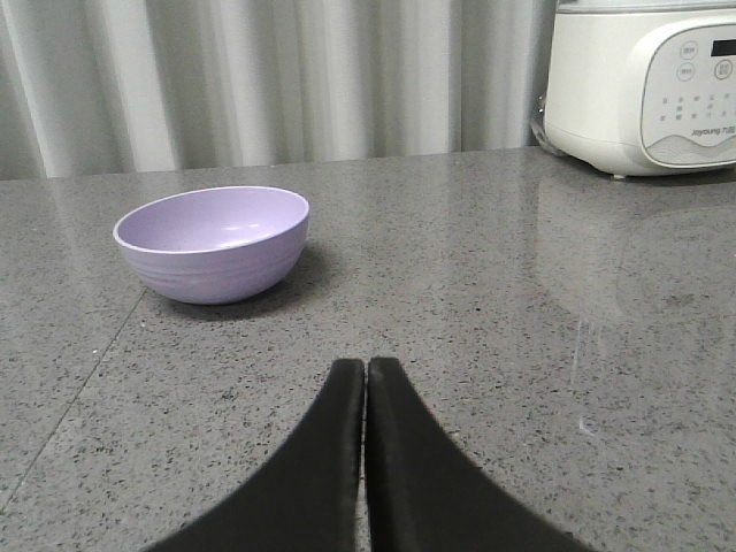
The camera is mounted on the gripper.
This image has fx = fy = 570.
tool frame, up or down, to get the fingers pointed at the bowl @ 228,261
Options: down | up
down
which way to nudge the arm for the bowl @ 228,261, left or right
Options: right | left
left
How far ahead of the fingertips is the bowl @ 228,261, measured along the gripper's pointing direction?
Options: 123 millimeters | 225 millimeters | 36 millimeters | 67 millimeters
225 millimeters
